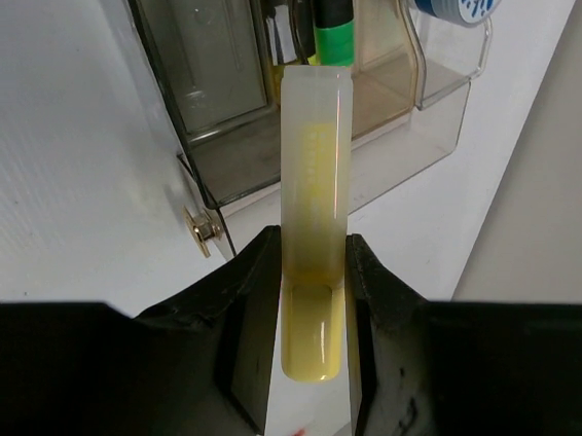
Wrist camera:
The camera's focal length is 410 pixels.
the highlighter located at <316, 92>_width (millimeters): 21
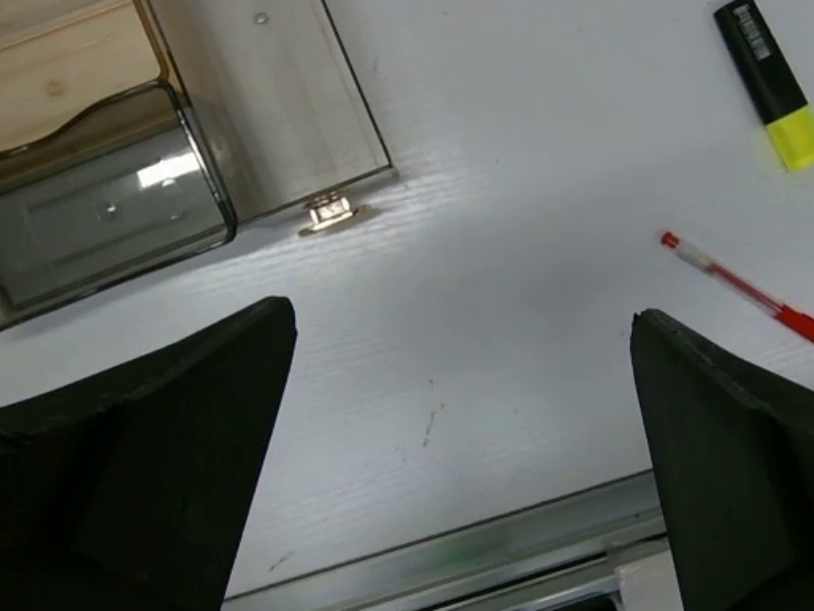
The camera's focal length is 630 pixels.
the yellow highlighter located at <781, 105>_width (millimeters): 27
